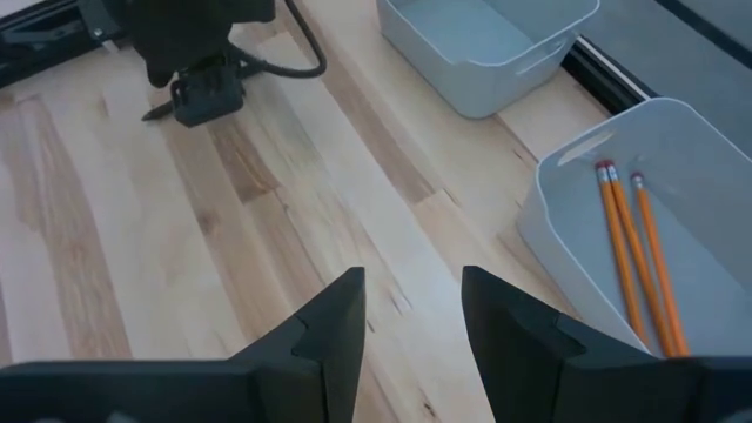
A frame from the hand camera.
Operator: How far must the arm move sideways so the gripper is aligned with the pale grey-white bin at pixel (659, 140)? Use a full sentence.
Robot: Measured sideways from the fingers, the position of the pale grey-white bin at pixel (659, 140) is 218 millimeters to the right.
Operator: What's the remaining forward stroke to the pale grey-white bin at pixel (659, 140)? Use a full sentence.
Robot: Measured along the approach axis, the fingertips are short of the pale grey-white bin at pixel (659, 140) by 213 millimeters.
